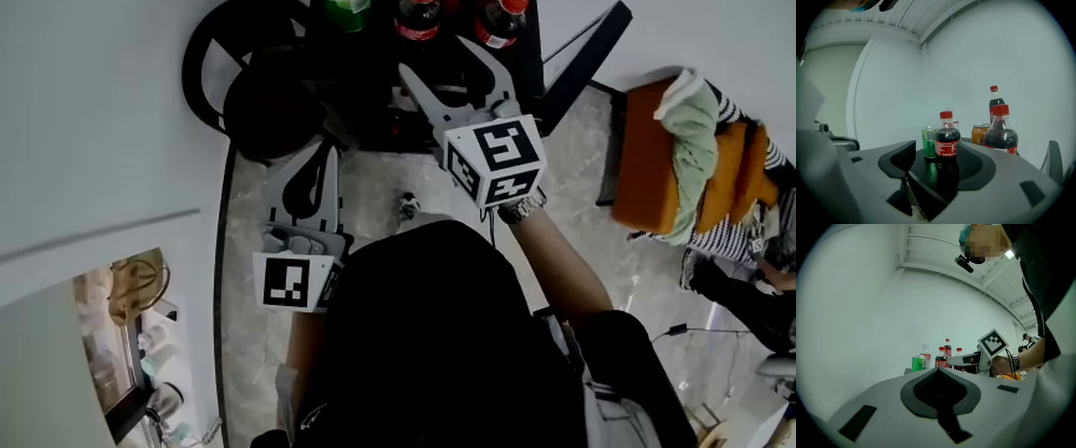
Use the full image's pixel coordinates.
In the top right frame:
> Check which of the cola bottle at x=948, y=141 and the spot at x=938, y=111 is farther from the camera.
the spot at x=938, y=111
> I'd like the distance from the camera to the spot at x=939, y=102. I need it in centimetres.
about 86 cm
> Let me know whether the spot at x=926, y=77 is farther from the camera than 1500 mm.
no
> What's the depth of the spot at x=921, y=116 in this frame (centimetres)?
about 98 cm
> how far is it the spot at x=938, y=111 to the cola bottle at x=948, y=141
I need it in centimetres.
about 75 cm
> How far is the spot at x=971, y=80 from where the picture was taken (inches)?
about 22 in
